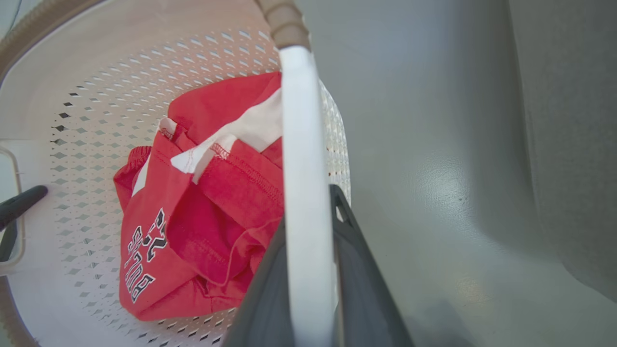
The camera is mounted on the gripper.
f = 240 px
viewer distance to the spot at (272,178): 14.3 centimeters
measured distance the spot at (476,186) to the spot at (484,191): 0.8 centimeters
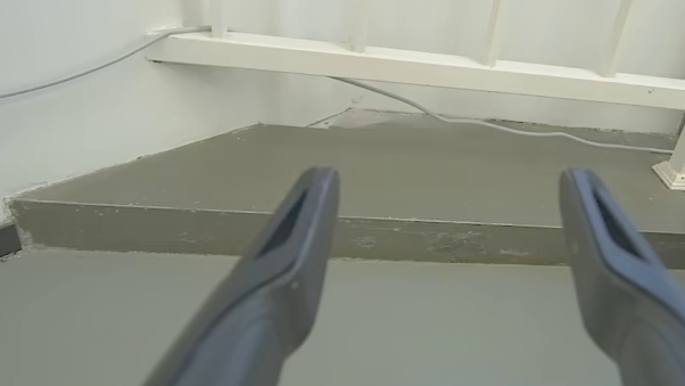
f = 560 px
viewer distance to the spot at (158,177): 80.5 centimeters
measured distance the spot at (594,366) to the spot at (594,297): 66.0 centimeters
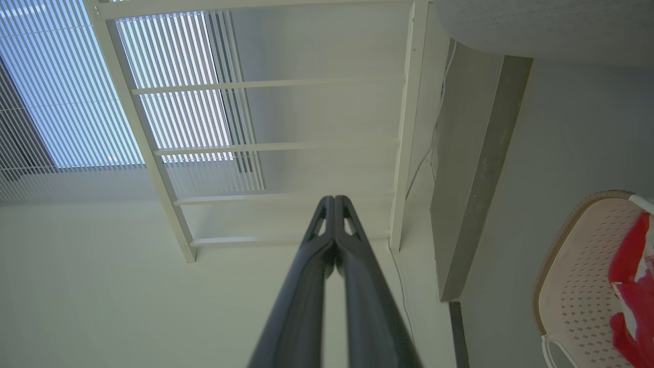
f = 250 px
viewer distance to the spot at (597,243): 34.5 centimeters
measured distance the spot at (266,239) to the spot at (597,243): 93.9 centimeters
